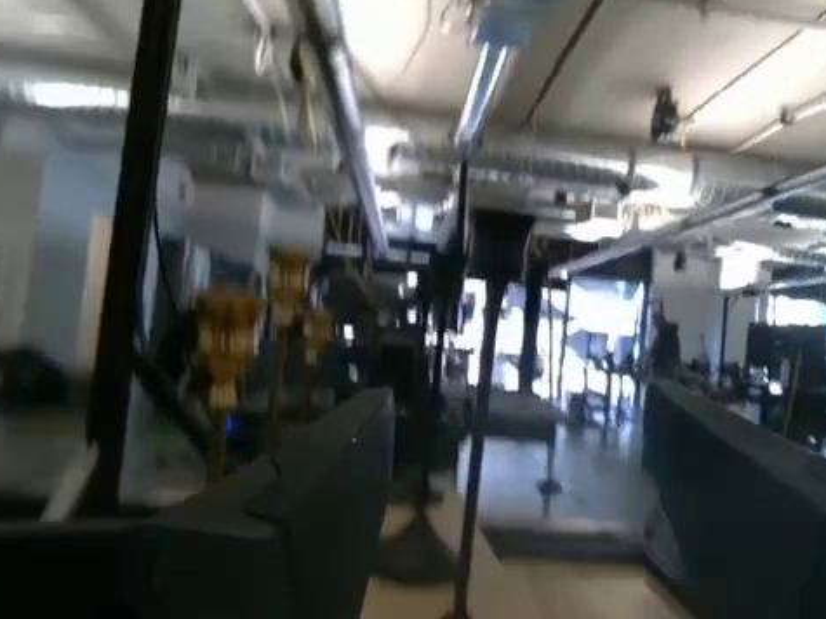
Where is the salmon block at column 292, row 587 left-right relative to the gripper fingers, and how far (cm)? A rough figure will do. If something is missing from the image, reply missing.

missing

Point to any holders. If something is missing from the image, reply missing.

column 233, row 341

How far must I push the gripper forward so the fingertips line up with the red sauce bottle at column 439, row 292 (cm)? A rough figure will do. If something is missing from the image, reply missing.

missing

